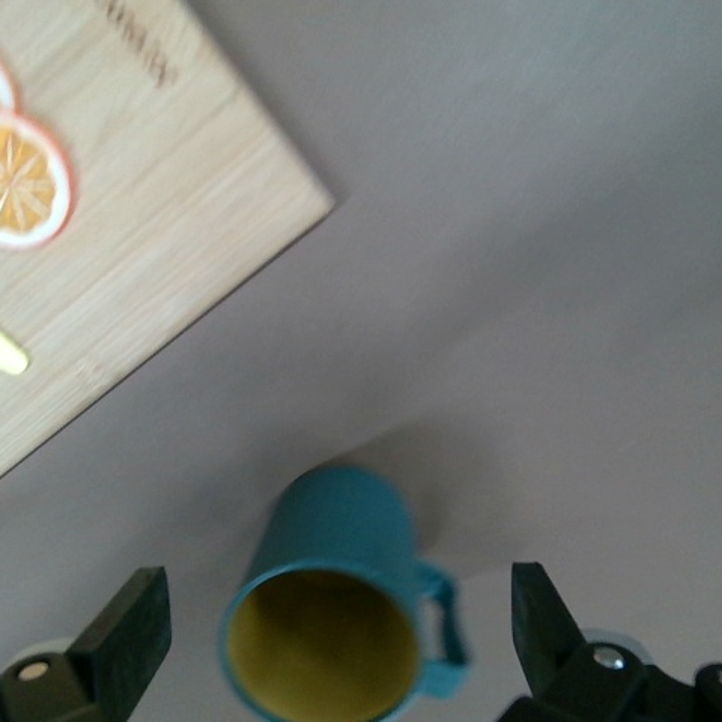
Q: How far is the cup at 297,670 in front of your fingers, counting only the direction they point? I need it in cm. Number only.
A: 7.4
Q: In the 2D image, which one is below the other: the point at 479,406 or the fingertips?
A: the fingertips
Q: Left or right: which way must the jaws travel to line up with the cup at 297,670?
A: left
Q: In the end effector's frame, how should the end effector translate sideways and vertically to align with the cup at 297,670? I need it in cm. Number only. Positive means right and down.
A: [-2.4, 8.0]
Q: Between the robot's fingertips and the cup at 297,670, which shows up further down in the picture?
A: the cup at 297,670
